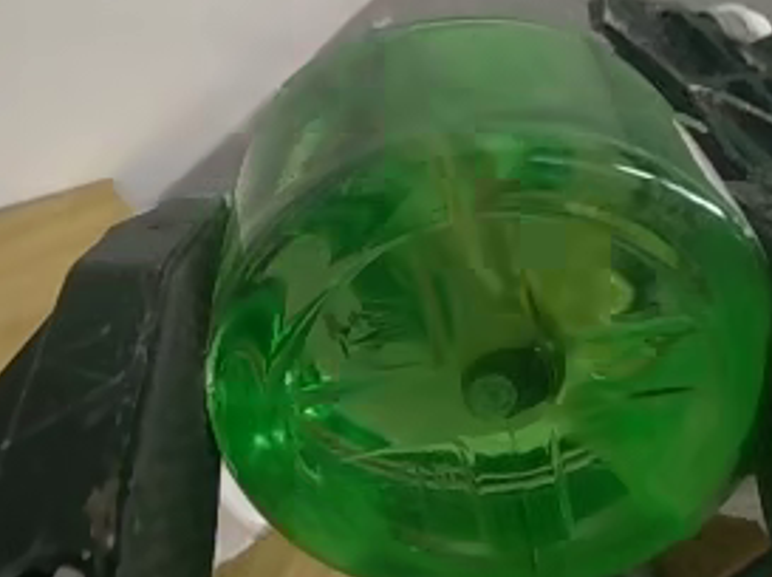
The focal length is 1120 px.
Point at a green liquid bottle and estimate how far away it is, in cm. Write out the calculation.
Location: (493, 304)
Endpoints: (223, 268), (764, 358)
Size in pixels = √((764 − 223)² + (358 − 268)²) = 548 px
Physical size ≈ 4.1 cm
Depth = focal length × physical size / size in pixels = 1120 × 4.1 / 548 = 8.4 cm
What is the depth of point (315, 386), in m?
0.086
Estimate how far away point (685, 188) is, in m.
0.079
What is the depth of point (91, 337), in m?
0.071
